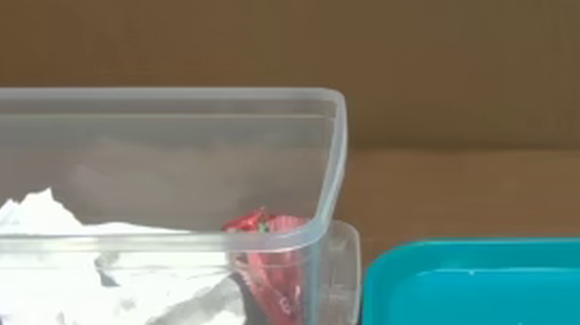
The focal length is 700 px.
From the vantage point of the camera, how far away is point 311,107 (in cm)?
43.2

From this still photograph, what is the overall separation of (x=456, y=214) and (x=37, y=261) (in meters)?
0.30

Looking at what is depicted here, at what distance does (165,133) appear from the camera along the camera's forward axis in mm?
460

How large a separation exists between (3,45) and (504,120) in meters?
0.44

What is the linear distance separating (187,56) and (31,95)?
0.599 feet

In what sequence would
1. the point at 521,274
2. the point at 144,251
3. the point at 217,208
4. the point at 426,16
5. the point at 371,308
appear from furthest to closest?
the point at 426,16
the point at 217,208
the point at 521,274
the point at 371,308
the point at 144,251

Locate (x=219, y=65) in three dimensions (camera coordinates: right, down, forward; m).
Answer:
(-0.057, -0.081, 0.623)

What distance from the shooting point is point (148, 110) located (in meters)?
0.46

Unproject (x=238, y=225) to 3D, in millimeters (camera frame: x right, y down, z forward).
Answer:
(-31, 40, 443)

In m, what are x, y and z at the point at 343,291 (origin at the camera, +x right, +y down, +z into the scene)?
(0.032, 0.075, 0.400)

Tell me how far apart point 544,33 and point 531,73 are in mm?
35

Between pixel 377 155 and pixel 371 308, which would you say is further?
pixel 377 155

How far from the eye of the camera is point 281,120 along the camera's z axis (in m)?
0.44

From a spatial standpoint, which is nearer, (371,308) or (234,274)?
(234,274)

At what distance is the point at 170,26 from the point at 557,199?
0.35 meters

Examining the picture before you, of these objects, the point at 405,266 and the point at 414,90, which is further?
the point at 414,90

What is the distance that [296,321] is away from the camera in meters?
0.30

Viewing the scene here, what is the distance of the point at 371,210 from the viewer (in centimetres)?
51.6

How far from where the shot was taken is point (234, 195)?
47.1 centimetres

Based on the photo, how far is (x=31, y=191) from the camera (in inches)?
19.48

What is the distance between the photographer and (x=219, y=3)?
599 millimetres

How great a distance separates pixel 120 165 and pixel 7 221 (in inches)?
3.30

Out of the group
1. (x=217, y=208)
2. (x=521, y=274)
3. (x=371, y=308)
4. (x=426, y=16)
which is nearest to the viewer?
(x=371, y=308)
